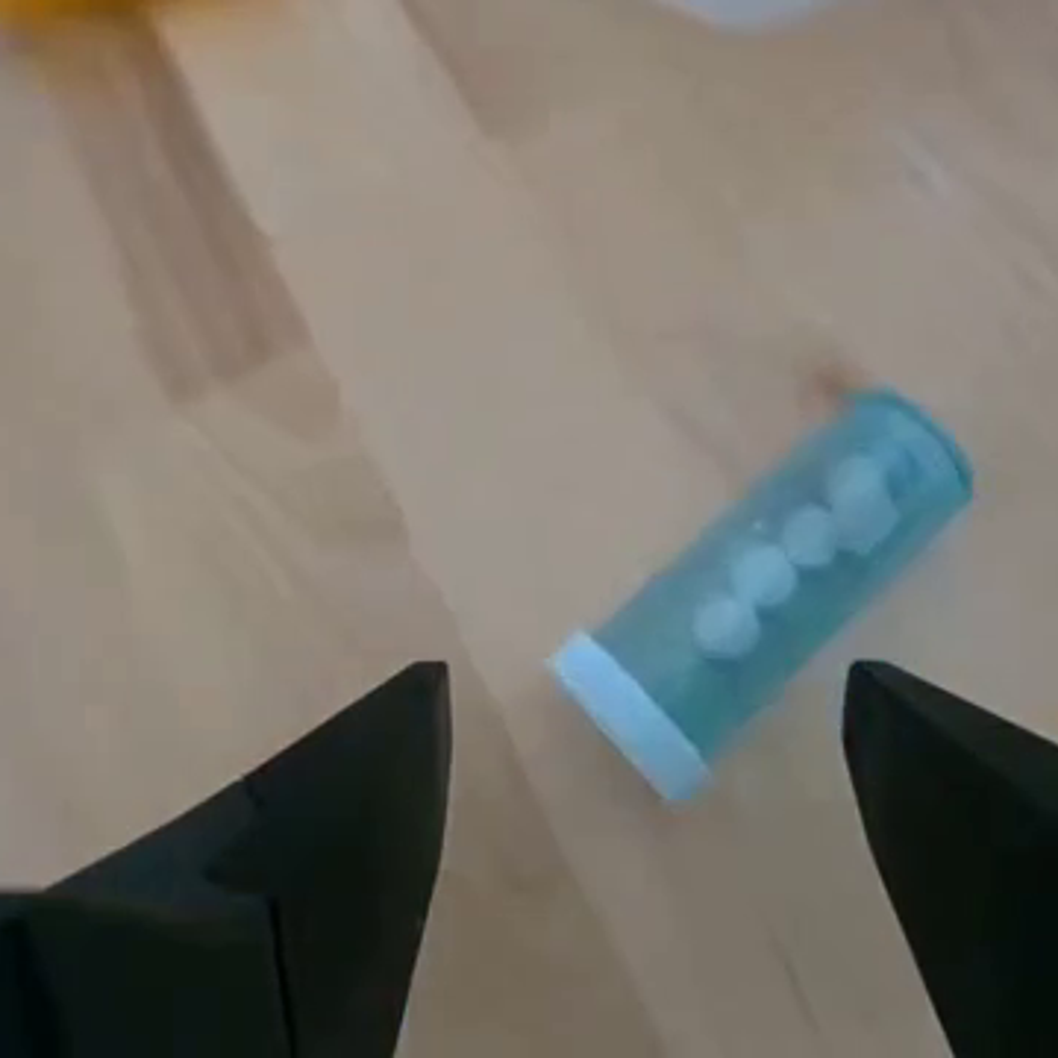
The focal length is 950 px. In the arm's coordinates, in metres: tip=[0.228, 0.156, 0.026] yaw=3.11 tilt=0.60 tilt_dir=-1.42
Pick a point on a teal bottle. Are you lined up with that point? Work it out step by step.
Teal bottle: pixel (765, 589)
Where the gripper would land, going straight down: (649, 699)
Gap right in the picture ≈ 0.016 m
Gap up in the picture ≈ 0.014 m
Picture right, in the arm's axes = (cos(yaw), sin(yaw)) = (cos(3.11), sin(3.11)) = (-1.000, 0.032)
Picture up, in the arm's axes = (-sin(yaw), cos(yaw)) = (-0.032, -1.000)
Move = gap right × picture right + gap up × picture up = 0.016 × (-1.000, 0.032) + 0.014 × (-0.032, -1.000) = (-0.016, -0.013) m
New position = tip + move = (0.228, 0.156) + (-0.016, -0.013) = (0.212, 0.143) m
Distance to move = √((-0.016)² + (-0.013)²) = 0.021 m
Lined up (within 0.02 m)? 0.021 ≥ 0.02, so no
